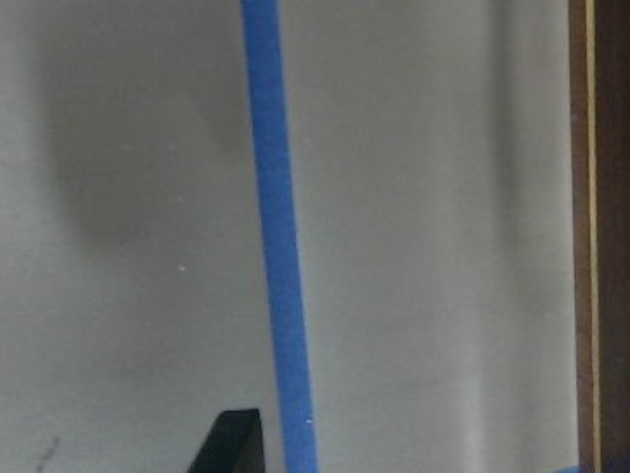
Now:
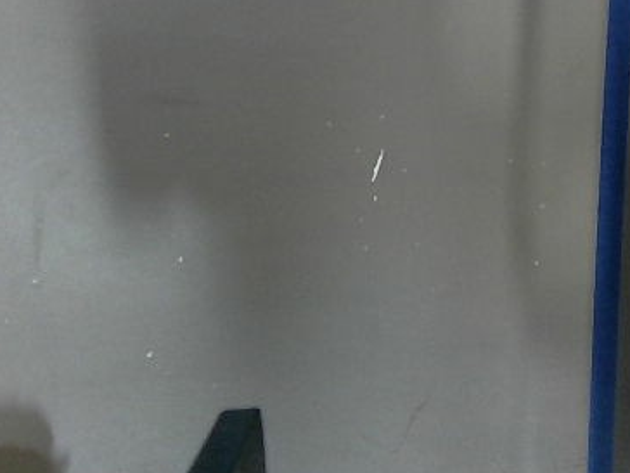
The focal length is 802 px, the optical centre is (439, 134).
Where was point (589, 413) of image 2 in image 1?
[281, 431]
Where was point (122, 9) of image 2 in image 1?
out of view
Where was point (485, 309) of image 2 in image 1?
[120, 330]
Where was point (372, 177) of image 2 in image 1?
out of view
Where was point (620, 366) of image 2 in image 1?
[314, 373]
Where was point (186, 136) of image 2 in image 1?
out of view
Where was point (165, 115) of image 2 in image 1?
out of view
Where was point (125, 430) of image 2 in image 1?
out of view
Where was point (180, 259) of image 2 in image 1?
out of view
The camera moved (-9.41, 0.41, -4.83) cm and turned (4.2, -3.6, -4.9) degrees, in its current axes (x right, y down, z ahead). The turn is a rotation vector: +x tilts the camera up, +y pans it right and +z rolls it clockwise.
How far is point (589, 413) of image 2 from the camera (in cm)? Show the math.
Match in image 1: (281, 431)
Lens distortion: small
With the camera's turn undone = (281, 431) rotated by (-4.2, 3.6, 4.9) degrees = (301, 483)
Parallax in x = 301 - 589 = -288 px
Pixels from centre = 301 - 439 = -138 px
Depth = (focal length × move right - pixels from centre × move ahead) / parallax = (802 × (-9.41) - (-138) × (-4.83)) / (-288) = (-7546.82 - 666.54) / (-288) = -8213.36 / (-288) = 28.5 cm
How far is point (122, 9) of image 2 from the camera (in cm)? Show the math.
Match in image 1: out of view, so can't triangulate
Depth by eye ≈ 22.7 cm
